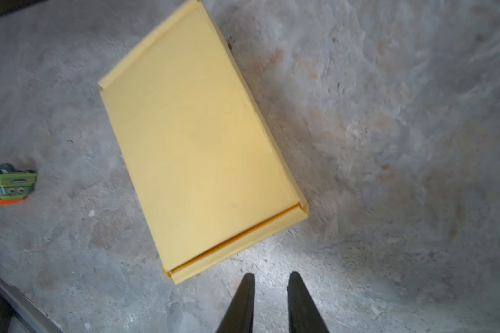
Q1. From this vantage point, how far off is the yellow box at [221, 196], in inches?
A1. 4.9 inches

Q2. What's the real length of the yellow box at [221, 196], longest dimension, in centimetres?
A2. 15.8 centimetres

